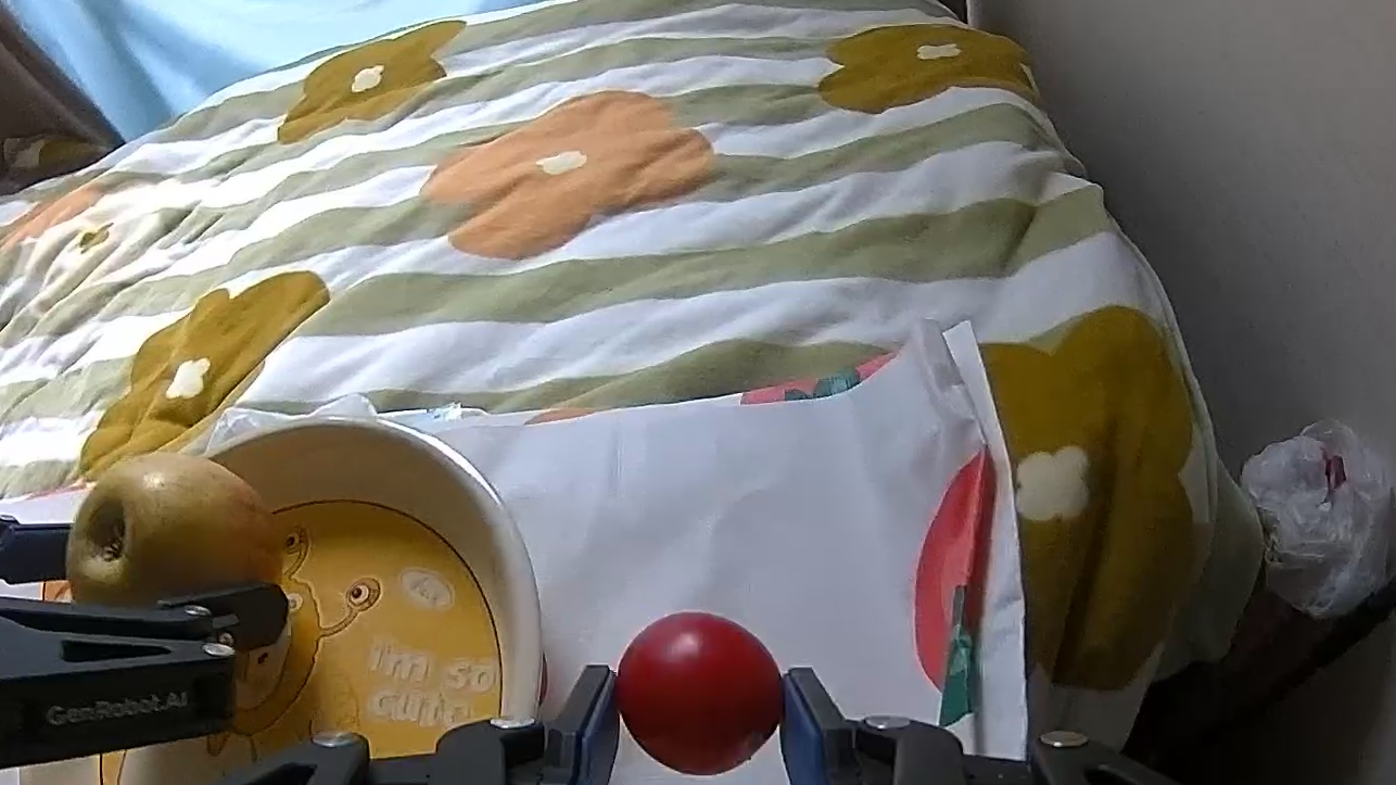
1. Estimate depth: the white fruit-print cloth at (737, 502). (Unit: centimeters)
25.8 centimeters
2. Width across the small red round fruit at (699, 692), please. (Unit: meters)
0.028 meters
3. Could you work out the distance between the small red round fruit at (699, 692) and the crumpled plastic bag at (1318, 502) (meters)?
0.614 meters
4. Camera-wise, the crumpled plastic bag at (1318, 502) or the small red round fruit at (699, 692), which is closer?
The small red round fruit
